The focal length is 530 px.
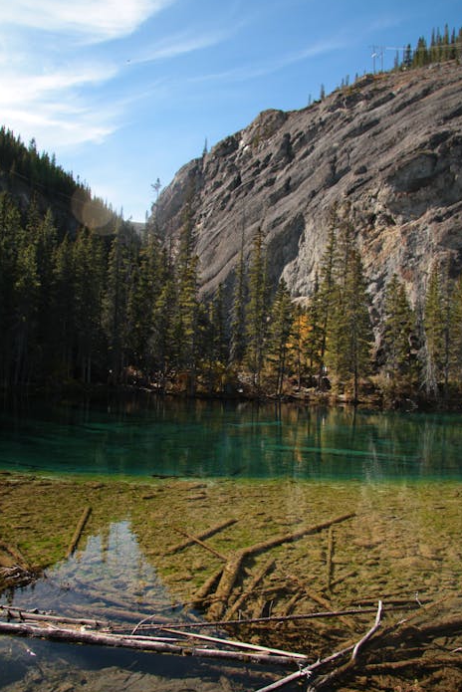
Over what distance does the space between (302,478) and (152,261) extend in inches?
2548

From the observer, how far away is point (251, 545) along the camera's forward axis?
1076 cm

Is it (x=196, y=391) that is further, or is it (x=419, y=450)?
(x=196, y=391)

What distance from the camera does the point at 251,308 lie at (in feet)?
226

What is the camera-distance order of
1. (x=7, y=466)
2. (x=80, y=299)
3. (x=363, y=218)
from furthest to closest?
(x=363, y=218) → (x=80, y=299) → (x=7, y=466)

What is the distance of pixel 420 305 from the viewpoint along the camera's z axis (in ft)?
210

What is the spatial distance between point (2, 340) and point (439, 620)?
5112 centimetres

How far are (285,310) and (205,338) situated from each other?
10229mm

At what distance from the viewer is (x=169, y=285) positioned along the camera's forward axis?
69197mm

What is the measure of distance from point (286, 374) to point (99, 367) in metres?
24.4

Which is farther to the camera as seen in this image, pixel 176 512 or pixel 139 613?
pixel 176 512

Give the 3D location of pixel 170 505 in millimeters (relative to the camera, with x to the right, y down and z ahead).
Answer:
(-1602, 4234, 13959)

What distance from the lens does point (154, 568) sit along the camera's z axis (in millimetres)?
9420

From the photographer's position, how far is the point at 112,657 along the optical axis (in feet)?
21.2

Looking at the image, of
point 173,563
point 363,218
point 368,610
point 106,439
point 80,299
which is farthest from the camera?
point 363,218

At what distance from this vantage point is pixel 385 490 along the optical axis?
56.8 feet

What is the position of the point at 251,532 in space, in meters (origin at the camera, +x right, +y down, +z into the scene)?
(0.45, 4.15, 11.72)

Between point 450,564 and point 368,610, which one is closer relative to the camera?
point 368,610

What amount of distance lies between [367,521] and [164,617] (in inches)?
282

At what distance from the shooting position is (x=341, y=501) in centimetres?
1536

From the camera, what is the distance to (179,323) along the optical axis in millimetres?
63375

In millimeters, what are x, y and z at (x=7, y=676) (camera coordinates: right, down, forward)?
(-2556, 3780, 6005)

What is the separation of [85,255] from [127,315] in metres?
9.16
